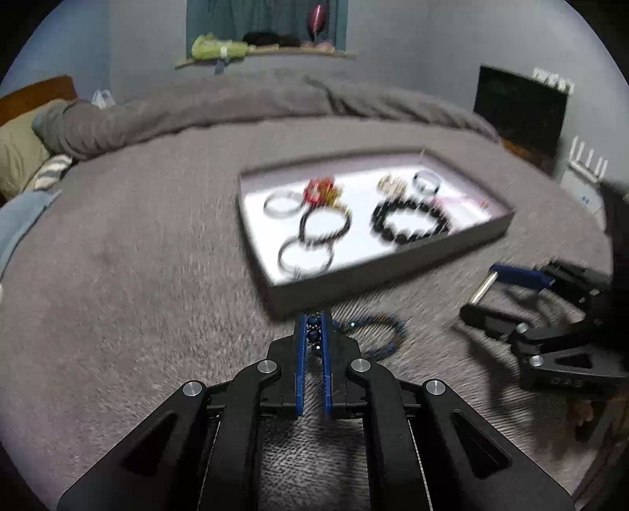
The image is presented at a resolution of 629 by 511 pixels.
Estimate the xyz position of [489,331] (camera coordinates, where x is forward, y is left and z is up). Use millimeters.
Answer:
(115, -107, -43)

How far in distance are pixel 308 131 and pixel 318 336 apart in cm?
50.0

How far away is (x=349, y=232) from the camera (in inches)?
9.08

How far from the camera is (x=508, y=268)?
158mm

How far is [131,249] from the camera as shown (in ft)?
0.68

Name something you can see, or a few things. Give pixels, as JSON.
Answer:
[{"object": "blue beaded bracelet", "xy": [377, 334]}]

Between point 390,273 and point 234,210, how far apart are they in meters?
0.18

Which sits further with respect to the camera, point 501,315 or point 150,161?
point 150,161

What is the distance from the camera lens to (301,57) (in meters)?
1.60

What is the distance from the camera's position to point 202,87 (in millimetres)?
795

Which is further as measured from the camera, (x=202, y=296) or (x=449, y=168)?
(x=449, y=168)

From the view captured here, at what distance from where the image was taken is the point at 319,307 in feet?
0.55

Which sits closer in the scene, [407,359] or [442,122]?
[407,359]

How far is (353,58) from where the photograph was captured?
168.4cm

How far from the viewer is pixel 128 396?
0.341ft

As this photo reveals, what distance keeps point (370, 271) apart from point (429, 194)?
194 mm

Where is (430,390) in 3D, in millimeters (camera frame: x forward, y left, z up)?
(63, -37, -41)

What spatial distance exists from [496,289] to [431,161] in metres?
0.24
